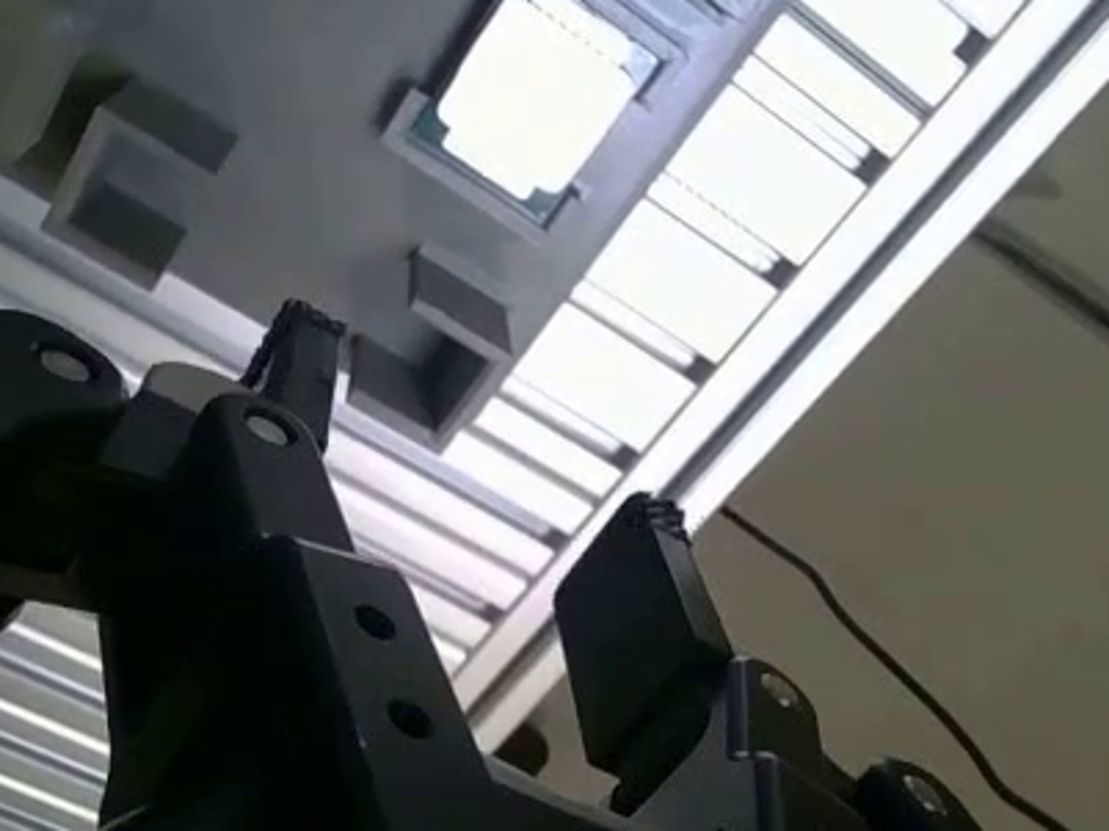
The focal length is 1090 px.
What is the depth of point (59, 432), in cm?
10.1
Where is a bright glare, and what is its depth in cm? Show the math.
Pixel: (539, 92)
Opposite edges: (482, 172), (590, 15)
Size in pixels = sqrt((590 - 482)^2 + (172 - 15)^2) = 191 px
Real size: about 4.8 cm
Distance from the camera = focal length * real size / size in pixels = 1090 * 4.8 / 191 = 27.4 cm
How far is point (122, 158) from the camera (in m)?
0.31
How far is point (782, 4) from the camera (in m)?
0.29
